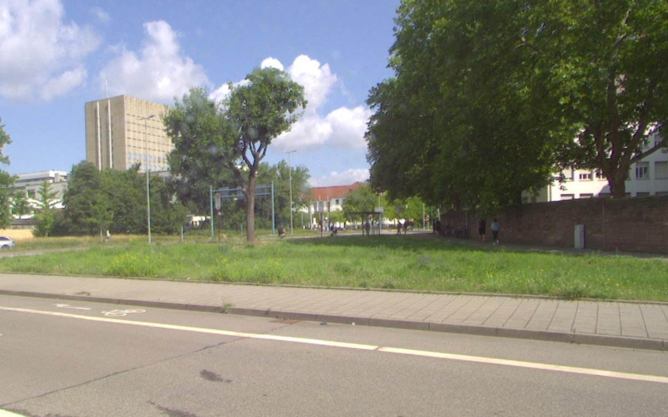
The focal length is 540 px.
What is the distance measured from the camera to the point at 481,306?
10.3 meters

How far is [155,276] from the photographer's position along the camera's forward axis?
15238 millimetres

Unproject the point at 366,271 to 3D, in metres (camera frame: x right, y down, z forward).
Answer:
(0.92, 1.81, 16.30)

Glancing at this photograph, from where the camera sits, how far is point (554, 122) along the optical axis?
2350 cm

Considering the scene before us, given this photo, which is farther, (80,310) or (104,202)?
(104,202)

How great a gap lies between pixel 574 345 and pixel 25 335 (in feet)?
26.1

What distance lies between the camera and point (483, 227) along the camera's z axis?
38460 millimetres

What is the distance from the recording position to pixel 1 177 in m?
57.5

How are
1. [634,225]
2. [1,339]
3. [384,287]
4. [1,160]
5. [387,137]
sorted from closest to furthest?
[1,339]
[384,287]
[634,225]
[387,137]
[1,160]

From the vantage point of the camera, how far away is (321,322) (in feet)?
31.1

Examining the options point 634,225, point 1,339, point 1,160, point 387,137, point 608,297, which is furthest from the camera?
point 1,160

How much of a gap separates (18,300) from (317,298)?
23.9 feet

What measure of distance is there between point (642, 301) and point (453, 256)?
41.3 ft

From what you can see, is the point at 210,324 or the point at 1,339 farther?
the point at 210,324

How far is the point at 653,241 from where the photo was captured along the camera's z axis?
23.6m

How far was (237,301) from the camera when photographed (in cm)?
1115

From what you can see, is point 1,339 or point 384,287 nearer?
point 1,339

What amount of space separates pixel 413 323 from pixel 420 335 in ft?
1.64

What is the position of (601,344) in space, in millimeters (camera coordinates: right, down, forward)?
(3588, 1792, 7865)

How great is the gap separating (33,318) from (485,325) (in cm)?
791

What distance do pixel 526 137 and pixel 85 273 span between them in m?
22.8

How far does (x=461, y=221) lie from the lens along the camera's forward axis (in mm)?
48519

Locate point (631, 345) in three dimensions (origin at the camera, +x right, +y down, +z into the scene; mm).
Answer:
(3887, 1762, 7717)
